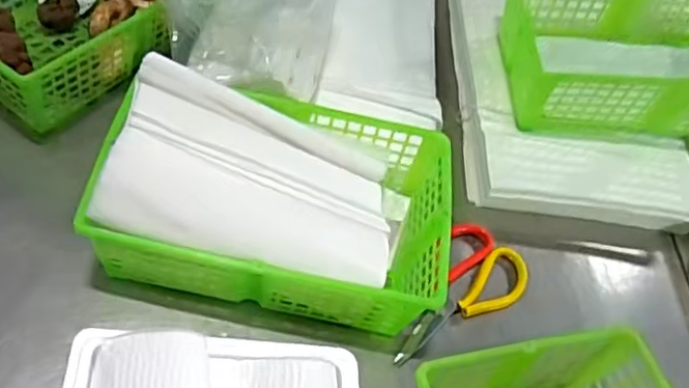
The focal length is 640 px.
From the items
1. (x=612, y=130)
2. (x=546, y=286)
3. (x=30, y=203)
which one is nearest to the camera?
(x=30, y=203)

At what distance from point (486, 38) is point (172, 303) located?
21.71 inches

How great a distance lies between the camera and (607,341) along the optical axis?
0.616 metres

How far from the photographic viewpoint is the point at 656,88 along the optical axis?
76.7 centimetres

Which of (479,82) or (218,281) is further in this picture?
(479,82)

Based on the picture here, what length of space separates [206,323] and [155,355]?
0.558 feet

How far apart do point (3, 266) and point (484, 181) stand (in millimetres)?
543

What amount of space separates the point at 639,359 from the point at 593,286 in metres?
0.167

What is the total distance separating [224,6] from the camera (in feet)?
2.294

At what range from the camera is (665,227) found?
800 mm

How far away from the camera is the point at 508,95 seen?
0.852 meters

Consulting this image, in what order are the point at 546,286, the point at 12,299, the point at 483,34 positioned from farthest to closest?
the point at 483,34, the point at 546,286, the point at 12,299

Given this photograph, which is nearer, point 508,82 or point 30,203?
point 30,203

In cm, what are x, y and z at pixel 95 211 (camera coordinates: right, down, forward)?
(-22.2, 1.5, 54.7)

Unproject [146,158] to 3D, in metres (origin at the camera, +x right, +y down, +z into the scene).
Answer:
(-0.180, -0.032, 0.567)

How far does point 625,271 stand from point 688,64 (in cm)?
31.4

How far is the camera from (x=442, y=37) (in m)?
0.976

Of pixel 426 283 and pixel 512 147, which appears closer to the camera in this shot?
pixel 426 283

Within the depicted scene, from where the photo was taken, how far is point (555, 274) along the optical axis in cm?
74.6

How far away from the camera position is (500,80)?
0.867m

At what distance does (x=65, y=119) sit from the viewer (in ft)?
2.415

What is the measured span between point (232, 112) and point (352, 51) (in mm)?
311

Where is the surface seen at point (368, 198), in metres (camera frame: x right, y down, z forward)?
(0.022, 0.006, 0.677)
